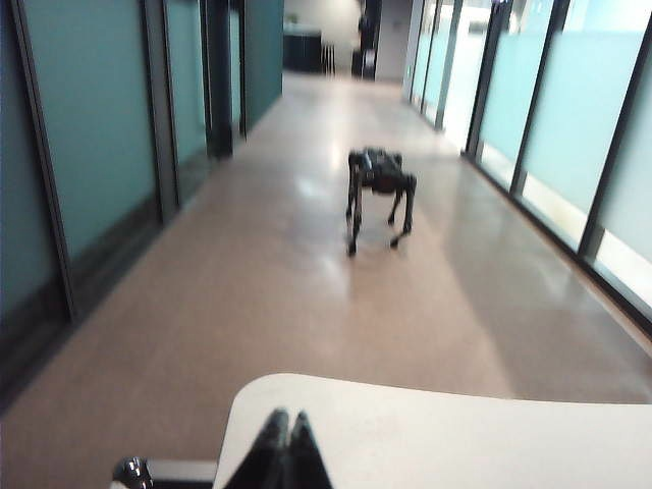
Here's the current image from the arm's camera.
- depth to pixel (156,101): 253.2cm
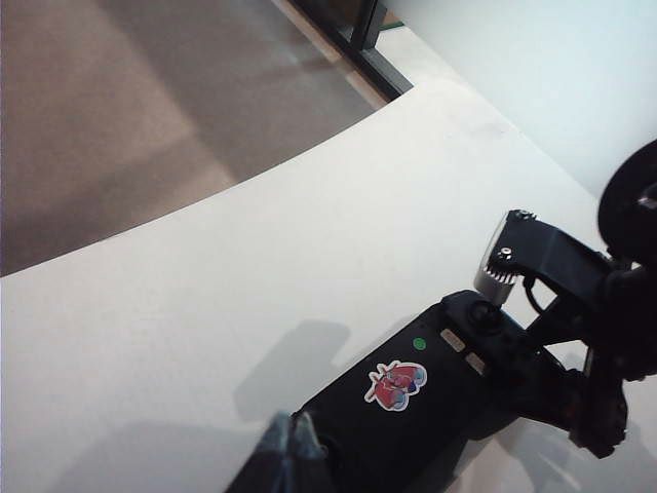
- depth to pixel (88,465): 28.8cm
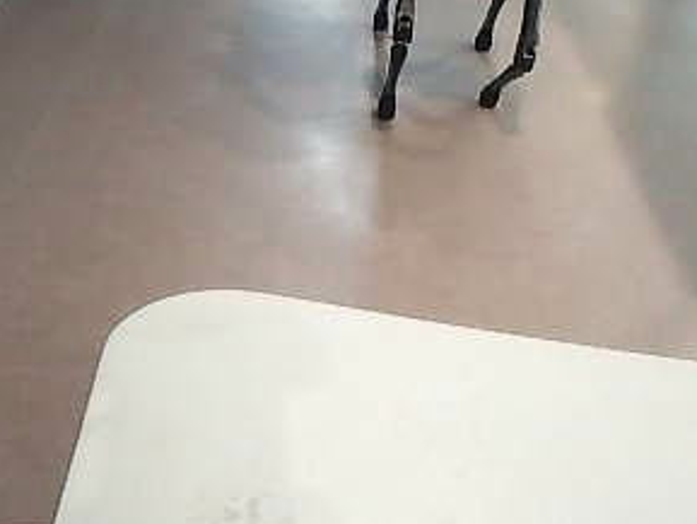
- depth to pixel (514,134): 258.9cm
